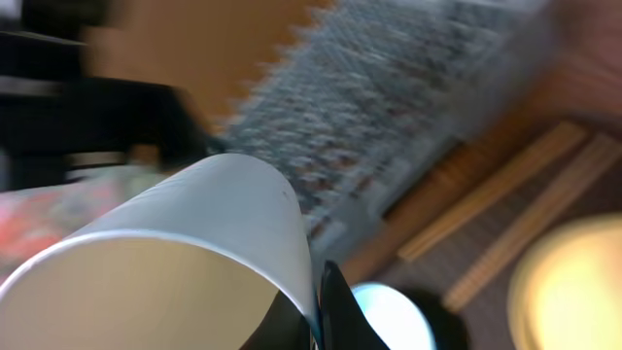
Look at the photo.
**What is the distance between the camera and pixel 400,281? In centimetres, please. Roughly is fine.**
38

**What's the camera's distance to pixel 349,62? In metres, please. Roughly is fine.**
0.63

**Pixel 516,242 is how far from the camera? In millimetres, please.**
327

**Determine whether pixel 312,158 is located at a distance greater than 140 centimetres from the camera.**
No

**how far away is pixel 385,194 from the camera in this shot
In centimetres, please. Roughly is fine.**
41

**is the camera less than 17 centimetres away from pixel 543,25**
No

